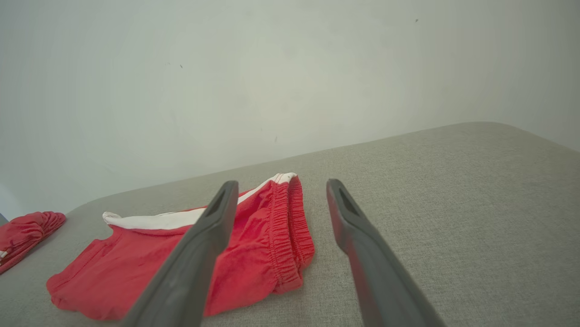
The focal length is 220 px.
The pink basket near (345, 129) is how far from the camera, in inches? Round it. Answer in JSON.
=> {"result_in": null}
Do you have the garment in sight? Answer in JSON.
=> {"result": true}
For this image, determine the depth of the point at (181, 251). Measure in inches. Round it. Answer in JSON.
=> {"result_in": 3}
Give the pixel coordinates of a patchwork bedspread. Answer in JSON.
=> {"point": null}
